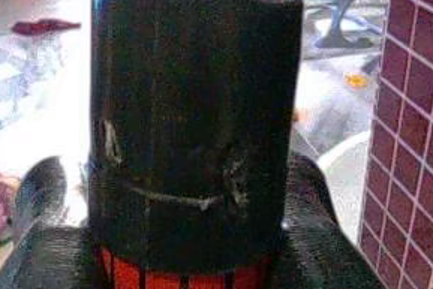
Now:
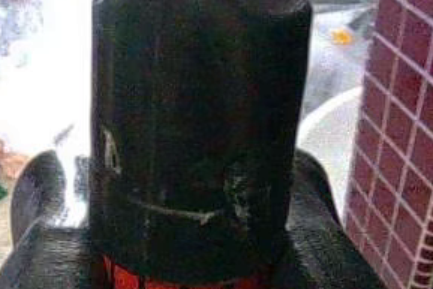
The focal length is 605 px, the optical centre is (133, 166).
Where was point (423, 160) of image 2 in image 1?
[431, 202]
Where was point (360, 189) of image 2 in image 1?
[371, 230]
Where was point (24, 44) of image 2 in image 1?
[44, 85]
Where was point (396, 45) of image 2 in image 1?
[402, 90]
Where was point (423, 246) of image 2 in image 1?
out of view
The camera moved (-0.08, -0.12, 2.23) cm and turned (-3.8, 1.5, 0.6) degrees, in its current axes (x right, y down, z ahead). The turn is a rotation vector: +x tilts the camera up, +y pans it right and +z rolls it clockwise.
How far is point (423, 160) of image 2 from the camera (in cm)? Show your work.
Same point in image 1: (431, 202)
Lens distortion: small
With the camera's turn undone = (431, 202) rotated by (3.8, -1.5, -0.6) degrees = (411, 159)
Parallax in x = 411 - 423 = -12 px
Pixels from centre = 411 - 133 = 278 px
Depth = (focal length · move right - pixels from centre · move ahead) / parallax = (605 · (-0.08) - 278 · 2.23) / (-12) = (-48.4 - 619.94) / (-12) = -668.34 / (-12) = 55.7 cm
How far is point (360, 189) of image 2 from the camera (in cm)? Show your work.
Same point in image 1: (371, 230)
Lens distortion: small
With the camera's turn undone = (371, 230) rotated by (3.8, -1.5, -0.6) degrees = (352, 187)
Parallax in x = 352 - 360 = -8 px, too small to triangulate
Estimated depth ≈ 71.0 cm
